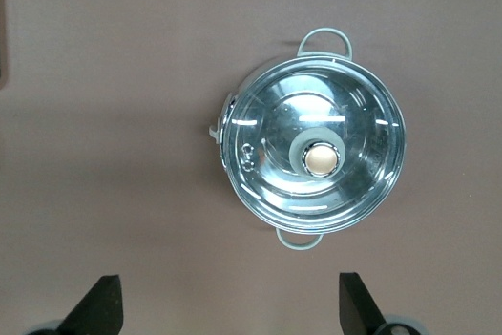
Operator: is the gripper right of the pot seen at x=308, y=135
Yes or no?
Robot: no
Operator: According to the camera on the gripper, do we move up or down to point at the pot seen at x=308, y=135?
Robot: up
Operator: Given the gripper's current pointing direction, how far ahead of the fingertips is the pot seen at x=308, y=135 in mm?
Robot: about 296 millimetres
